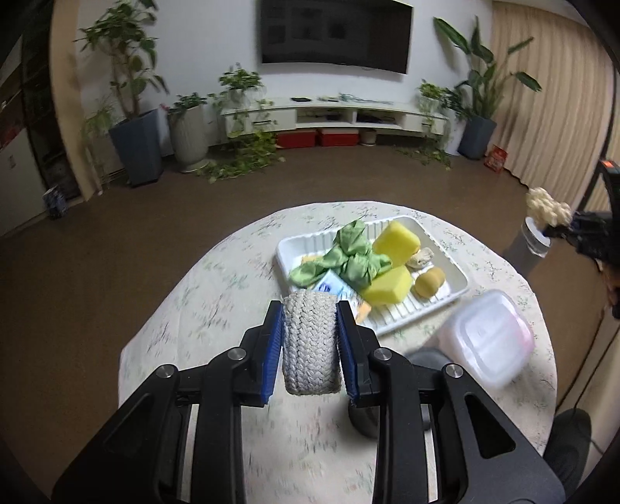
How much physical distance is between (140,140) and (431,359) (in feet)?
6.127

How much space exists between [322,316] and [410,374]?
5.4 cm

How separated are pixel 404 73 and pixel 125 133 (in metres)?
2.392

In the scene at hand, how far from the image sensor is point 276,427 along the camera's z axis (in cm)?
20.8

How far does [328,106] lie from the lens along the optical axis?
157.3 cm

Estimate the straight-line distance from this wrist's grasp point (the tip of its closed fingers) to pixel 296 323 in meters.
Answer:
0.023

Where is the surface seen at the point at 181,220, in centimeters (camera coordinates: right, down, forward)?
(-71.8, -15.9, 121.5)

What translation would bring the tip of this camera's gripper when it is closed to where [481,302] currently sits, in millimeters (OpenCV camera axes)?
(173, 20, 57)

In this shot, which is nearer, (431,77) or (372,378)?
(372,378)

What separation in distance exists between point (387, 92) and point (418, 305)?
7.393 feet

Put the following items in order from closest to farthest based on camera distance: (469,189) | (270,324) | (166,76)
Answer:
(270,324) < (166,76) < (469,189)

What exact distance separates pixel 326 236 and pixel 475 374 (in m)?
0.308

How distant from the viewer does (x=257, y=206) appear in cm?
130.2

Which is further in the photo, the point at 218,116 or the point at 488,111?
the point at 488,111

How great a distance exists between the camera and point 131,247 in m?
1.052

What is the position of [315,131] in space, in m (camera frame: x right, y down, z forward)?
(0.063, -0.976, 1.843)

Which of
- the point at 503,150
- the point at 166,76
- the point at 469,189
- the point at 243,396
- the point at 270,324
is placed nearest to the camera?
the point at 243,396

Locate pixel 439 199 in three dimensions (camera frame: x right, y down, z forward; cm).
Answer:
(90.0, -33.5, 144.0)

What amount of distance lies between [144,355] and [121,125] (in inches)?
65.75

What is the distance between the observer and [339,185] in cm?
147.7

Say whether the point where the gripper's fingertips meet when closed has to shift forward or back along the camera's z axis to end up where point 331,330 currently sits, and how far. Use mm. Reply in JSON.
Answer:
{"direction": "back", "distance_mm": 25}

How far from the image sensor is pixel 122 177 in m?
1.641

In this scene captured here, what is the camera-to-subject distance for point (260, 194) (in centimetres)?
138.4

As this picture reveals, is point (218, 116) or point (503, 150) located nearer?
point (218, 116)

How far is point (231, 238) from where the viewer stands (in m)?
0.421

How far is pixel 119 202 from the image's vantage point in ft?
4.468

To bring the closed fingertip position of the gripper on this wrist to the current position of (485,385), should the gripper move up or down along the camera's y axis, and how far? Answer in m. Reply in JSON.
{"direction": "down", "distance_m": 0.080}
